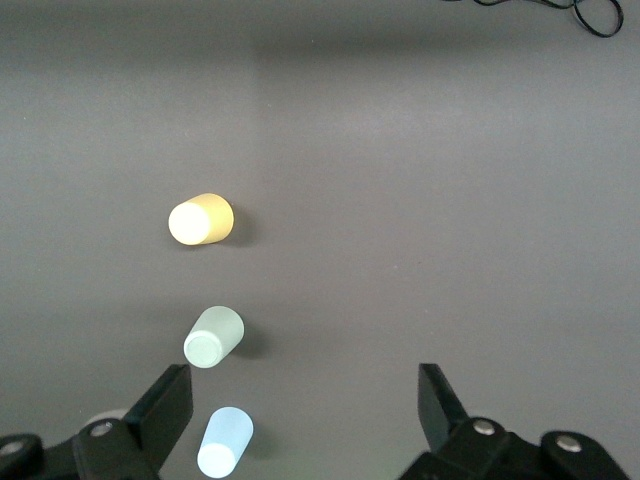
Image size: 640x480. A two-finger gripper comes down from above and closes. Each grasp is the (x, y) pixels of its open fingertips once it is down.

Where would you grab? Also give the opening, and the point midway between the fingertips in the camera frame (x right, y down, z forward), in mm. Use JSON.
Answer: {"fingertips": [[188, 322], [234, 355]], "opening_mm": 83, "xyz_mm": [-162, 143, 564]}

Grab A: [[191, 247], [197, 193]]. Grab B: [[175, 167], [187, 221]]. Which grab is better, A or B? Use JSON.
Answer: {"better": "A", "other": "finger_hits_object"}

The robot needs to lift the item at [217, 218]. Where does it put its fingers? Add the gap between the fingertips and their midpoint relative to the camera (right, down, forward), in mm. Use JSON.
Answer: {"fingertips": [[191, 193], [211, 248]], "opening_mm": 81, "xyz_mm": [-169, -28, 540]}

